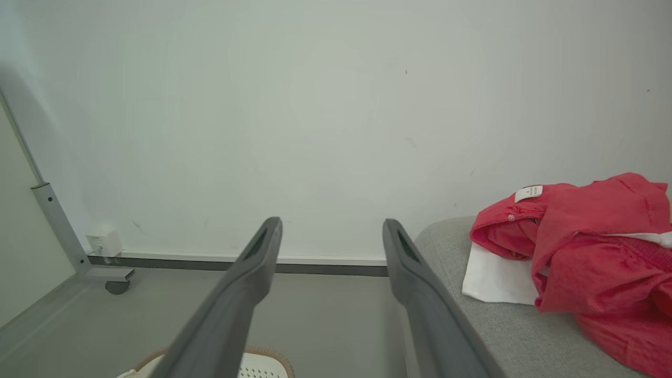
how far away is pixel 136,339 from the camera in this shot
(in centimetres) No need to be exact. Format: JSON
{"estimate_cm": 67}
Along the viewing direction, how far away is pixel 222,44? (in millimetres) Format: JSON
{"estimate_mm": 601}
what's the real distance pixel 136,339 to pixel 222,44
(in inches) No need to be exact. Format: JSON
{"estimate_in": 31}
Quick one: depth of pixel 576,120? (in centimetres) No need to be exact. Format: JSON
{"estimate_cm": 57}
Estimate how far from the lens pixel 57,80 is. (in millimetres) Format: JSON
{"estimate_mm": 681}
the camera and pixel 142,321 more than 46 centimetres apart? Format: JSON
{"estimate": true}
